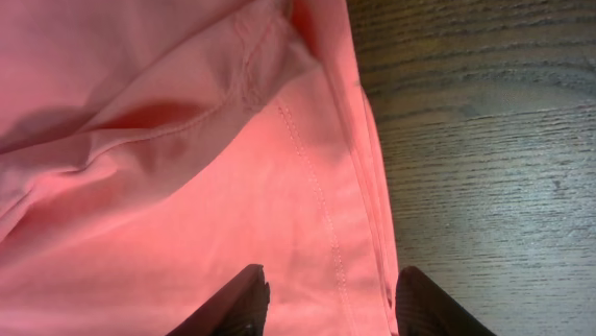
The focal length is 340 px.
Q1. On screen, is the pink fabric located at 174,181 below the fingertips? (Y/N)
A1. N

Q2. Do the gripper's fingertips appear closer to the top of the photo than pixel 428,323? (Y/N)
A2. Y

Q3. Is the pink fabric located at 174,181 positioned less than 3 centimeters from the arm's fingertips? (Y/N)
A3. N

